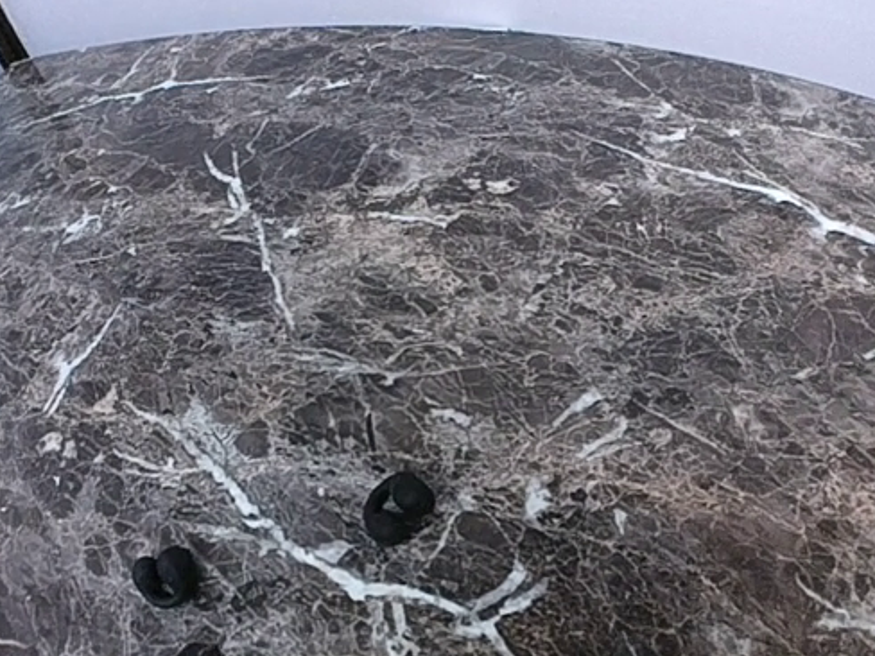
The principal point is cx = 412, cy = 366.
Input: how far is the black earbud from the camera along each axis (x right, y down, z forward)? give three numbers in centimeters.
Output: (-0.4, 4.8, 20.8)
